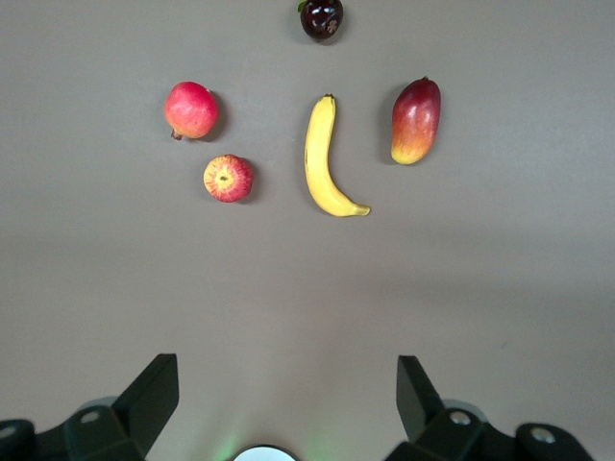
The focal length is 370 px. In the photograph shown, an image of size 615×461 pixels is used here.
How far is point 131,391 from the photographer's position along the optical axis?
0.119 meters

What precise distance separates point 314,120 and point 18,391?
75.7 cm

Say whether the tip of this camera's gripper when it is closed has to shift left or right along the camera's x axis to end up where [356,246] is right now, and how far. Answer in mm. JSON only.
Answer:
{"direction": "right", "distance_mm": 86}

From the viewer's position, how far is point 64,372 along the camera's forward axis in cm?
70.0

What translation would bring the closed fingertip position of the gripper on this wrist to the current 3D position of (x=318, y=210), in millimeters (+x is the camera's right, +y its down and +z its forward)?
(23, -101, 448)

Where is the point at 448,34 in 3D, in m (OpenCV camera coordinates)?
(0.204, -0.298, 0.548)

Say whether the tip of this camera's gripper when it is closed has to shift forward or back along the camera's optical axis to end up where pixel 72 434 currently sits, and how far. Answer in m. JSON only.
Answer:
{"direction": "back", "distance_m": 0.067}

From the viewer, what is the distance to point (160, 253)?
644mm

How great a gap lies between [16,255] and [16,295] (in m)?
0.075

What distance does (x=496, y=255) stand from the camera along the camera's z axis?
1.981ft

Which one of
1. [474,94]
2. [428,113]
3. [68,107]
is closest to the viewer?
[428,113]

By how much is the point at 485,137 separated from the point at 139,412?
595mm

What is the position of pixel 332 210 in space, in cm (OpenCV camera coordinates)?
(3.5, -3.7, 57.9)

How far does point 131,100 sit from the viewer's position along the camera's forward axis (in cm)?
59.8

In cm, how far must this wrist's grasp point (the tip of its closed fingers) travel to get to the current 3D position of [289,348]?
51.6

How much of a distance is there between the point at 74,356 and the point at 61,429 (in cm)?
71.8

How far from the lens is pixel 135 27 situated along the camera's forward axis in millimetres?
576

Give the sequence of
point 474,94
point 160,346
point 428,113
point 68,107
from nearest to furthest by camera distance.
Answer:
point 428,113, point 474,94, point 68,107, point 160,346

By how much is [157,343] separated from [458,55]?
697 mm

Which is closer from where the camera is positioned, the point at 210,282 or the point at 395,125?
the point at 395,125

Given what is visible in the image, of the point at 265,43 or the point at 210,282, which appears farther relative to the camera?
the point at 210,282

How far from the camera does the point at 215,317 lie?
2.164ft

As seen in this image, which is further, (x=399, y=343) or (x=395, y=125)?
(x=399, y=343)

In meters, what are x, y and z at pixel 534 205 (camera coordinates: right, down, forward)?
(0.354, -0.047, 0.584)

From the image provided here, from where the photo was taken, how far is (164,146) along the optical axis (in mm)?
609

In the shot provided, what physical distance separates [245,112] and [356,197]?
22.3 centimetres

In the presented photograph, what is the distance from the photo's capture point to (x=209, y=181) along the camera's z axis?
551 millimetres
